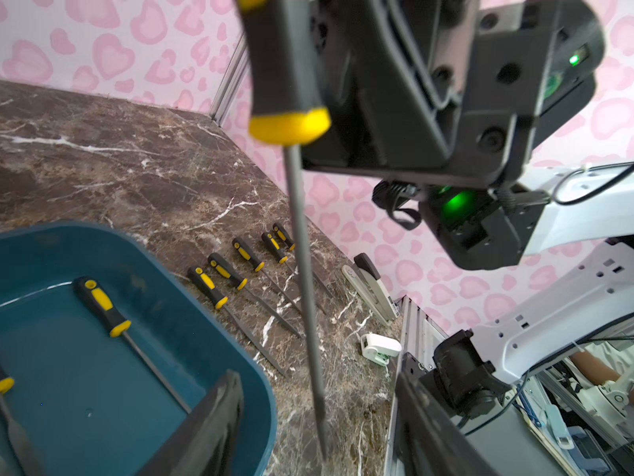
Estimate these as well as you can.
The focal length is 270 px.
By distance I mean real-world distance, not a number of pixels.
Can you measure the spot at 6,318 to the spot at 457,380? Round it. Looks like 0.48 meters.
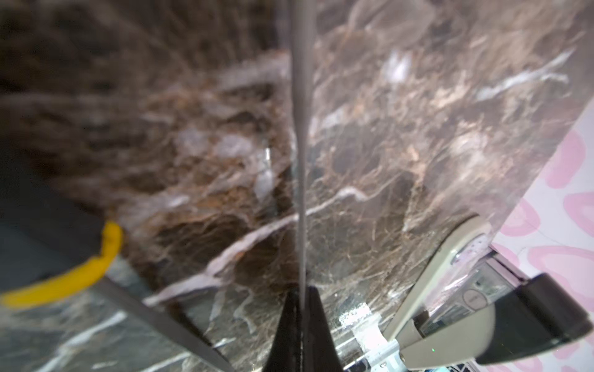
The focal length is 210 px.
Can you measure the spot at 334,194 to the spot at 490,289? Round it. Looks like 0.13 meters.
